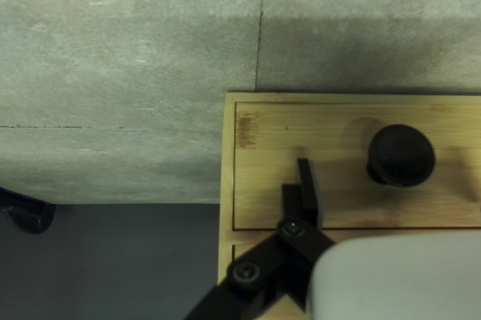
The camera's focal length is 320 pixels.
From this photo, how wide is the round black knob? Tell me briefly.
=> Just about 3.0 centimetres.
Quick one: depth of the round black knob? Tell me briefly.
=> Somewhere near 15.1 centimetres.
